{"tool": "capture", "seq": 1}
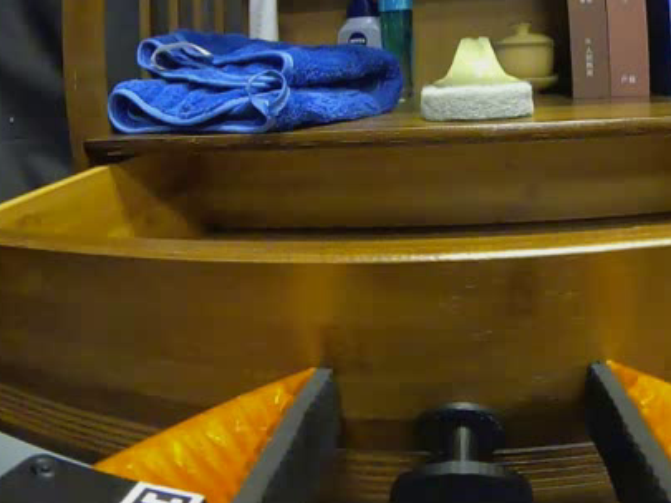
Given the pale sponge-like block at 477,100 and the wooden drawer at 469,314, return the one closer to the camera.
the wooden drawer
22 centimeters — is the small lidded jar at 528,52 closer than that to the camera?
no
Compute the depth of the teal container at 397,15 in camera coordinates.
50.2 centimeters
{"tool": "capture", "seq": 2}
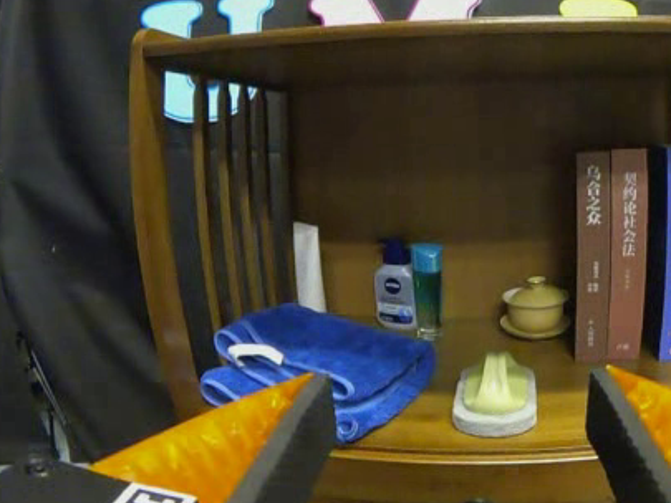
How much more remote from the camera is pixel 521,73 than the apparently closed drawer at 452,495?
14.9 centimeters
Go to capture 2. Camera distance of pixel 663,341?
49.5 centimeters
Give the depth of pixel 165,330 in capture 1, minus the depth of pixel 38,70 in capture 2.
-100.2 centimeters
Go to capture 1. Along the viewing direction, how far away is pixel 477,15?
55.5 centimeters
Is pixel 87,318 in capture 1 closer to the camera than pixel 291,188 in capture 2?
yes
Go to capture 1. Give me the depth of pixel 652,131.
26.2 centimeters
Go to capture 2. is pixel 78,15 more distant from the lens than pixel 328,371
yes
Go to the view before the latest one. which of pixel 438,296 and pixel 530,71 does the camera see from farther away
pixel 530,71
